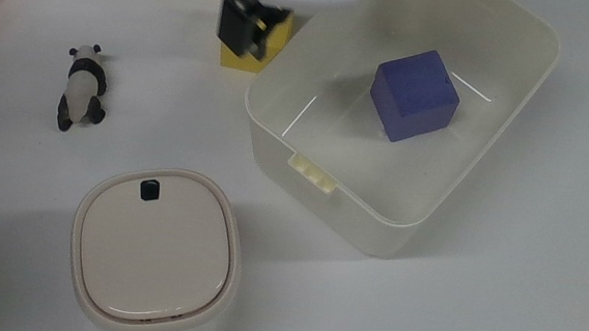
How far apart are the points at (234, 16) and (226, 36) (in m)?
0.040
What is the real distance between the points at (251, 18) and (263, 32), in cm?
4.6
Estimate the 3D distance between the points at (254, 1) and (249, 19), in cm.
1.5
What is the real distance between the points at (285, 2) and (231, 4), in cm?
10.6
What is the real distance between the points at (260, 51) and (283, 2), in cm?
17.4
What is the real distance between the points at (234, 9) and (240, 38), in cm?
2.9
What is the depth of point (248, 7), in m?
0.676
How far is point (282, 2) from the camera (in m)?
0.581
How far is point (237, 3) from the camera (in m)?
0.676
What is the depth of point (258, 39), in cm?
72.6
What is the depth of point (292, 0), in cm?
57.8
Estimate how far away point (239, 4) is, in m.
0.676
